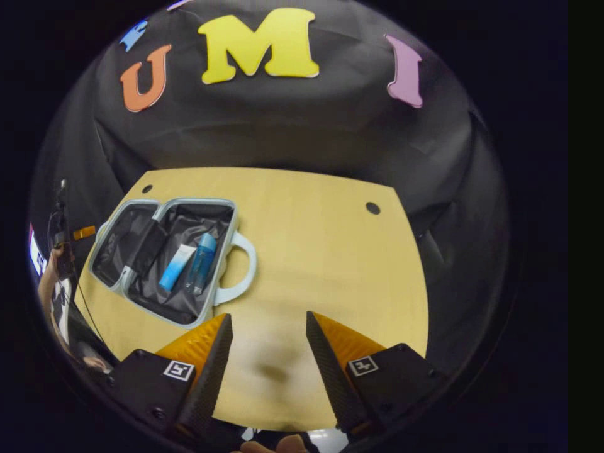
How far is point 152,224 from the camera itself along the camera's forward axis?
1.276 ft

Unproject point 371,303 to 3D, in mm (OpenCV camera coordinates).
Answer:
(161, 184, 409)

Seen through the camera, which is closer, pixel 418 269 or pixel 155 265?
pixel 155 265

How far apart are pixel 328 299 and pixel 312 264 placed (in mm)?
97

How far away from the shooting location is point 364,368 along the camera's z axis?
0.236 ft

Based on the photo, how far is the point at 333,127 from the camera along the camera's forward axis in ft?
2.094

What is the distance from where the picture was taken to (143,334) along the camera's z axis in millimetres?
289

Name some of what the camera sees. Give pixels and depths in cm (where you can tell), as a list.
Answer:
- open suitcase (115,248)
- lit screen (34,251)
- light wooden desk (316,251): 48.8 cm

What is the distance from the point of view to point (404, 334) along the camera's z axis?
362 mm

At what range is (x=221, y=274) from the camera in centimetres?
38.4

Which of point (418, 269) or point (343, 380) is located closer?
point (343, 380)

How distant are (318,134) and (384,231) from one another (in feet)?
1.394

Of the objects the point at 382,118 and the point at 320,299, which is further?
the point at 382,118

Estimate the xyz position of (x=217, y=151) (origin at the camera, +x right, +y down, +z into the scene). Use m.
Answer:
(-0.315, -0.347, 0.719)

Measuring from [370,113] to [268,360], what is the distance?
2.706 ft

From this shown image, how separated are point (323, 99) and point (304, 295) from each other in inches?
25.44

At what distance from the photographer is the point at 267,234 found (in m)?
0.507

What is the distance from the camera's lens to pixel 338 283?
0.436m
